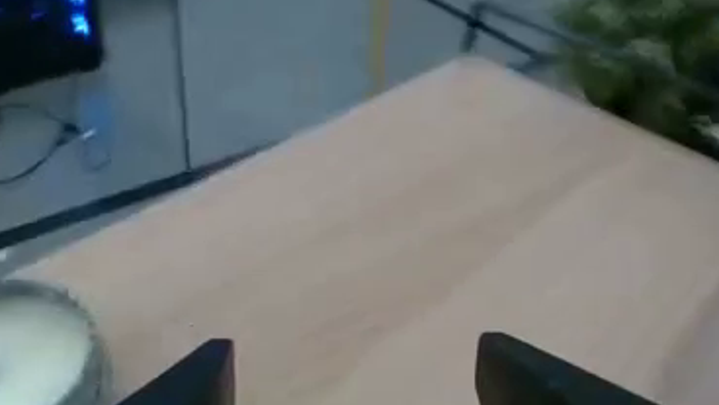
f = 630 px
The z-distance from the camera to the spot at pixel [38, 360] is 17 centimetres.
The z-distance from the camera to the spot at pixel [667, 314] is 27 centimetres.
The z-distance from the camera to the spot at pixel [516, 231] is 30 centimetres.
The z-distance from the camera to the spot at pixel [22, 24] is 212 centimetres.
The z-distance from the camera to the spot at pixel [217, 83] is 235 centimetres.
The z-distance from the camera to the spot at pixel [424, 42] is 279 centimetres.
